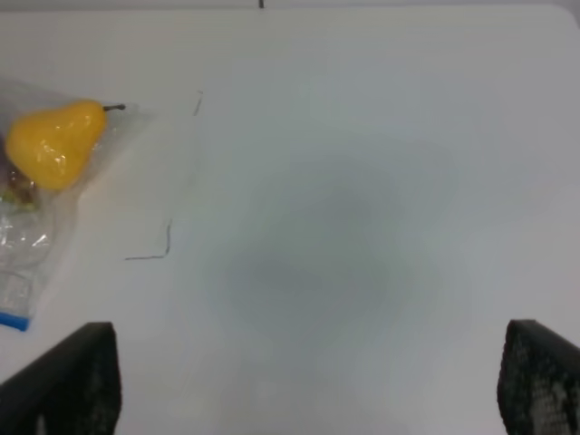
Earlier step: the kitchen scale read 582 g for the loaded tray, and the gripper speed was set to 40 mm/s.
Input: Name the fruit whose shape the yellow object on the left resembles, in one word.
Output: Pear
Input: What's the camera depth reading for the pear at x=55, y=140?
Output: approx. 49.4 cm
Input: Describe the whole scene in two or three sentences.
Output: A mostly empty white tabletop fills the view, with a few thin dark marks on its left side. At the left edge, a yellow pear-shaped object with a dark stem sits on or in a clear plastic bag that has a blue strip. Two dark, blurry gripper fingers reach in from the bottom corners.
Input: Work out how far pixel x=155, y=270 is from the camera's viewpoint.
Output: approx. 46.2 cm
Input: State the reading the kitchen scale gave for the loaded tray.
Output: The kitchen scale read 582 g for the loaded tray.
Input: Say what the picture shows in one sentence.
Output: The picture shows a largely bare white table with a yellow pear-like item and a clear plastic bag at its left edge, seen between two dark gripper fingers.
